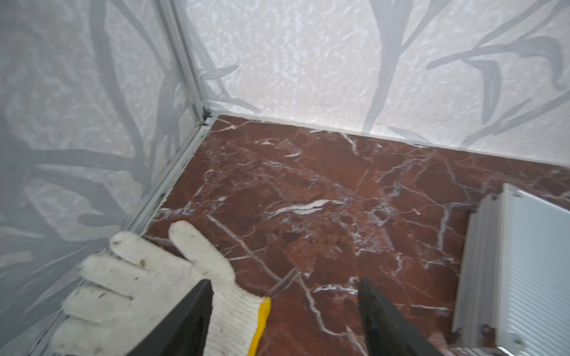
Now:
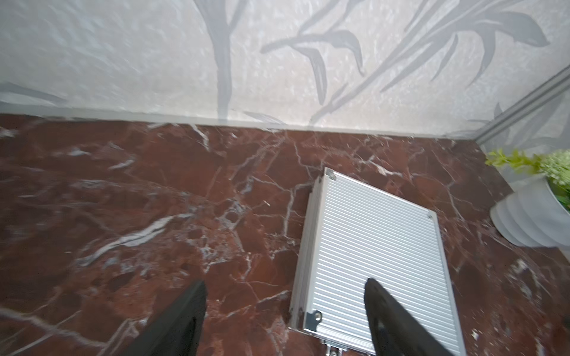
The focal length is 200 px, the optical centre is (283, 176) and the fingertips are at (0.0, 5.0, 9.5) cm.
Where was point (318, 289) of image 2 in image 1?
[515, 311]
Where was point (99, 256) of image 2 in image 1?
[277, 214]
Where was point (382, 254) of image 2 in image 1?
out of view
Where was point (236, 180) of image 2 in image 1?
[383, 183]
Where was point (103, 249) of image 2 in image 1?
[280, 210]
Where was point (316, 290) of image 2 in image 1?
[511, 311]
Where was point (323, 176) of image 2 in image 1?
[502, 192]
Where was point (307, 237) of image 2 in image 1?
[478, 257]
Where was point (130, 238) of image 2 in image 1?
[298, 207]
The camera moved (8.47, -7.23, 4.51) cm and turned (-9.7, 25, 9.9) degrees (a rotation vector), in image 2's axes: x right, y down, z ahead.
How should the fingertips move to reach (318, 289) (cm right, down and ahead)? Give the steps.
In image 1: (515, 311)
Lens distortion: small
With the camera's turn undone = (515, 311) rotated by (9.7, -25, -9.9) degrees = (375, 216)
Disparity in y = 216 - 289 = -73 px
Pixels from centre = 216 - 176 = 40 px
Depth = (focal length · move down - pixels from centre · move ahead) / disparity = (200 · (-7.23) - 40 · 4.51) / (-73) = (-1446 - 180.4) / (-73) = -1626.4 / (-73) = 22.3 cm
Right of the camera ≈ 3.9 cm
Down from the camera ≈ 11.8 cm
From the fingertips = (right, down, depth) - fingertips = (3.9, 11.8, 22.3) - (0.0, 5.0, 9.5) = (3.9, 6.8, 12.8) cm
Between the fingers? no
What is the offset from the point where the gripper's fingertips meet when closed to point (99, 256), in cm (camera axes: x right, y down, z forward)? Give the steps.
In image 1: (277, 214)
Lens distortion: small
With the camera's turn undone = (277, 214) rotated by (9.7, -25, -9.9) degrees = (188, 190)
Disparity in x = 188 - 99 = 89 px
Pixels from centre = 188 - 283 = -95 px
Depth = (focal length · move right - pixels from centre · move ahead) / disparity = (200 · 8.47 - (-95) · 4.51) / 89 = (1694 - (-428.45)) / 89 = 2122.45 / 89 = 23.8 cm
Right of the camera ≈ -22.1 cm
Down from the camera ≈ 8.9 cm
From the fingertips = (right, down, depth) - fingertips = (-22.1, 8.9, 23.8) - (0.0, 5.0, 9.5) = (-22.1, 3.9, 14.3) cm
Between the fingers? no
